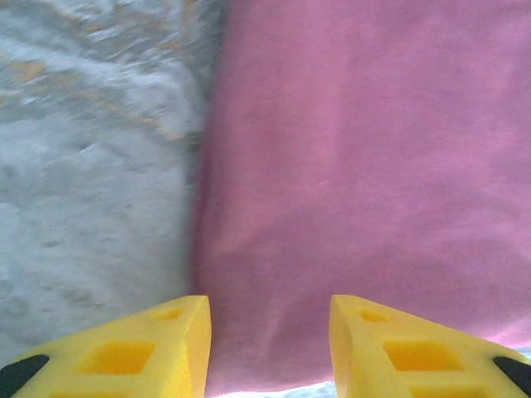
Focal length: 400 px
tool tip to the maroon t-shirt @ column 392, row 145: 8 centimetres
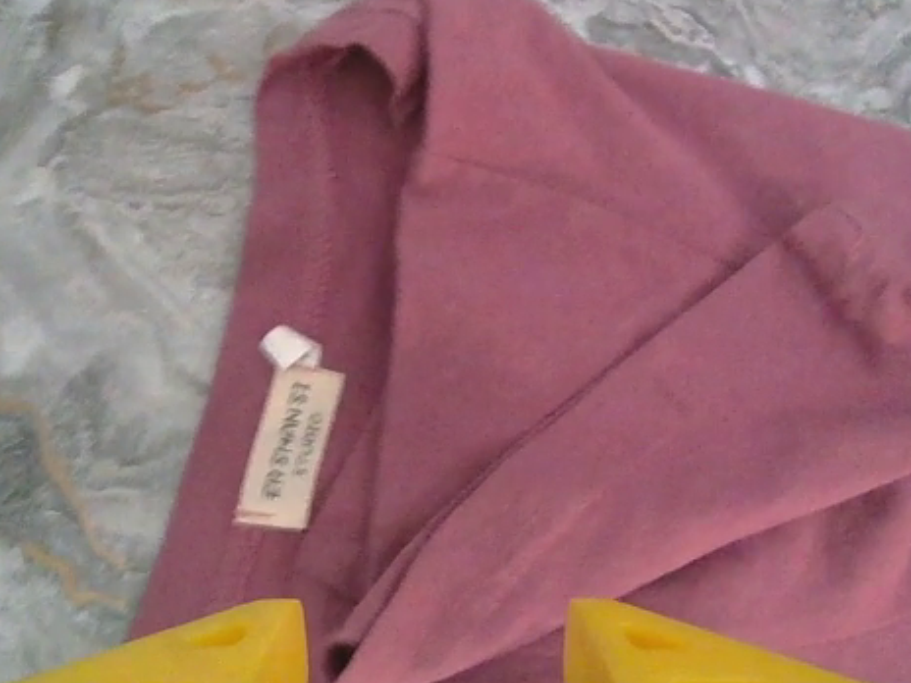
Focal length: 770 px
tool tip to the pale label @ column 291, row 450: 10 centimetres
